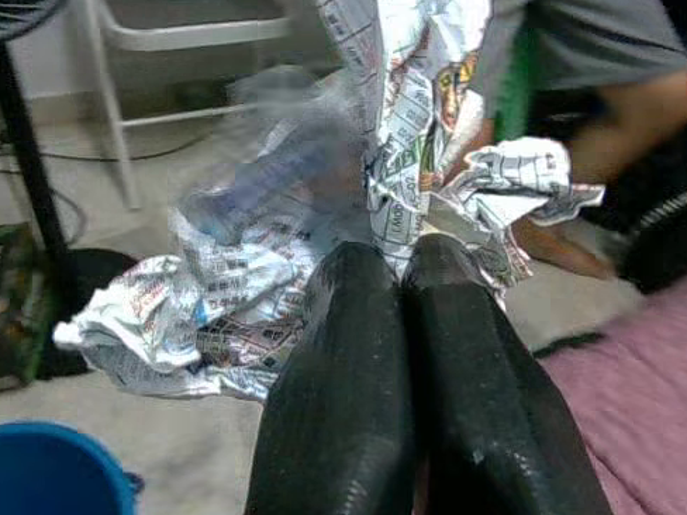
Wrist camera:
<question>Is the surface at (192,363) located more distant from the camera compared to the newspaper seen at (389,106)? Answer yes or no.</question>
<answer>Yes.</answer>
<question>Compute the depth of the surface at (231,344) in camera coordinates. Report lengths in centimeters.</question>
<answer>11.9 cm or so.</answer>
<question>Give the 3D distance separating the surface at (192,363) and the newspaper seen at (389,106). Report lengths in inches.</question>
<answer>Looks like 2.6 in.</answer>
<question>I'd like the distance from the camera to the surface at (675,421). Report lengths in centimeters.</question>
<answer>Roughly 44.9 cm from the viewpoint.</answer>
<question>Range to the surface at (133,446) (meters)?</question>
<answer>That's 0.860 m.</answer>
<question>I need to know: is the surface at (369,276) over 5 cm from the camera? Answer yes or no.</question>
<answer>Yes.</answer>
